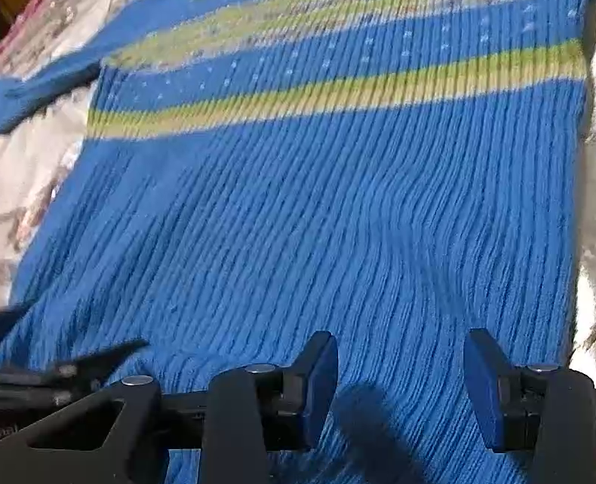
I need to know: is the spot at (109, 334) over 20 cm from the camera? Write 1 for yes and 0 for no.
1

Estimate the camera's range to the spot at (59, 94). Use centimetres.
46.2 cm

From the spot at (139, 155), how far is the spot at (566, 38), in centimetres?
25.4 cm

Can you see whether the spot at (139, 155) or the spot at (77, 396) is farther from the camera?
the spot at (139, 155)

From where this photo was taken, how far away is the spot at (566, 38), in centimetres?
21.2 cm

